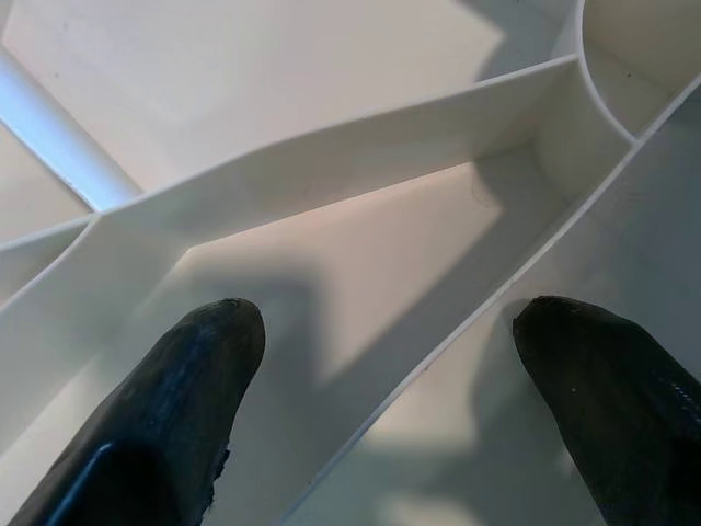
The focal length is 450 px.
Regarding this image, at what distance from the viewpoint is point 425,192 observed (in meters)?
0.12

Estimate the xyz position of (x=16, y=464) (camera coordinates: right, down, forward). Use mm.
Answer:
(-88, 52, 114)

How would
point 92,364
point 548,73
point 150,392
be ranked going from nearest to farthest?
point 150,392
point 548,73
point 92,364

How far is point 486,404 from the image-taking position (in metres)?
0.10

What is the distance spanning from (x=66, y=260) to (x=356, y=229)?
0.226 ft

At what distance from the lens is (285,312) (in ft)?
0.38

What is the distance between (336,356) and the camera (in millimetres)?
108

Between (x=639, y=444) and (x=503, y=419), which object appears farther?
(x=503, y=419)

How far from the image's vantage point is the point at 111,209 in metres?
0.10

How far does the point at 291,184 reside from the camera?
0.11 metres

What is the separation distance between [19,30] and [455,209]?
6.37 inches

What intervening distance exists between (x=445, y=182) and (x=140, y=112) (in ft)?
0.32

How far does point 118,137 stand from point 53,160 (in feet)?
0.06

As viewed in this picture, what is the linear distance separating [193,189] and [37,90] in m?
0.09

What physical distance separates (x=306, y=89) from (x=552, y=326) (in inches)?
3.64

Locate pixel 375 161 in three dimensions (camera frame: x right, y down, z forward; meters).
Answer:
(0.005, -0.024, 0.105)

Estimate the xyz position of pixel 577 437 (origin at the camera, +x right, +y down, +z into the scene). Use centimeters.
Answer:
(4.1, 3.2, 8.1)

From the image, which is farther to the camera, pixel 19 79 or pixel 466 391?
pixel 19 79

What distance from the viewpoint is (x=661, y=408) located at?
0.06m

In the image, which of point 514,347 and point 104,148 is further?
point 104,148

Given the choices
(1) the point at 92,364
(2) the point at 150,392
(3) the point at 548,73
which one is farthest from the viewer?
(1) the point at 92,364

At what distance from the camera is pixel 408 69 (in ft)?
0.41

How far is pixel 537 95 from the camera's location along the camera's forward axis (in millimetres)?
95
